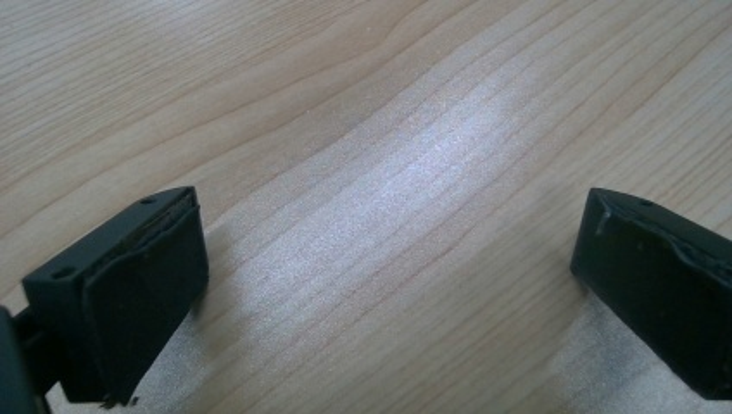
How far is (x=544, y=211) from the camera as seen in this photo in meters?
0.120

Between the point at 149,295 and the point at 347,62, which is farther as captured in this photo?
the point at 347,62

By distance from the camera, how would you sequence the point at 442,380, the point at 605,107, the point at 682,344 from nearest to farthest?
the point at 682,344, the point at 442,380, the point at 605,107

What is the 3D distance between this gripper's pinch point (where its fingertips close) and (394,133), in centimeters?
3.1

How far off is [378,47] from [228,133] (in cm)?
6.2

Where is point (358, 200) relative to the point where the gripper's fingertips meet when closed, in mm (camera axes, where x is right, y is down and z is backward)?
(-12, -4, -8)

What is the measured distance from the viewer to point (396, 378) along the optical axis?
4.12 inches

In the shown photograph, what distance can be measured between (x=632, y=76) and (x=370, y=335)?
0.132 m

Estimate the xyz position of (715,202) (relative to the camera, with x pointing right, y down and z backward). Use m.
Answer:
(0.115, -0.002, -0.122)

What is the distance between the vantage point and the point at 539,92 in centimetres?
13.3

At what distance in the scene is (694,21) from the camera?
0.143 metres

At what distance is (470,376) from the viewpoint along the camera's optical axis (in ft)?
0.345

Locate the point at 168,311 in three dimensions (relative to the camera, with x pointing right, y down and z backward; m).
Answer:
(-0.041, 0.022, -0.077)

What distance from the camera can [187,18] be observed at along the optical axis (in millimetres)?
141

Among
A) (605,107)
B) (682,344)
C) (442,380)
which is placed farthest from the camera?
(605,107)

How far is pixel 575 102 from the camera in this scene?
13.2 cm

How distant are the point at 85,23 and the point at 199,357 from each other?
5.12 inches

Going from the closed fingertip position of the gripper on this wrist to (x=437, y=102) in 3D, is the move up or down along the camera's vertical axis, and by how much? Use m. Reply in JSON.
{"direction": "up", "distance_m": 0.039}

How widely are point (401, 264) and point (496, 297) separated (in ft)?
0.098

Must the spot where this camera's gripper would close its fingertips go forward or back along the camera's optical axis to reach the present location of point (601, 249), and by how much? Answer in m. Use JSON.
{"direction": "back", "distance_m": 0.029}

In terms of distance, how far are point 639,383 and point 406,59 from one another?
12.5 centimetres

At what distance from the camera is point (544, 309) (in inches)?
4.37

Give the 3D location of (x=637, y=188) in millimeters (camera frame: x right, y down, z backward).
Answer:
(90, -6, -123)

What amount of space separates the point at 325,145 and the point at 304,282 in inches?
1.77

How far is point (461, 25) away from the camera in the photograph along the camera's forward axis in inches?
5.57

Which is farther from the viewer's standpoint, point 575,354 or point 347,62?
point 347,62

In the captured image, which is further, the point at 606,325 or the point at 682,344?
the point at 606,325
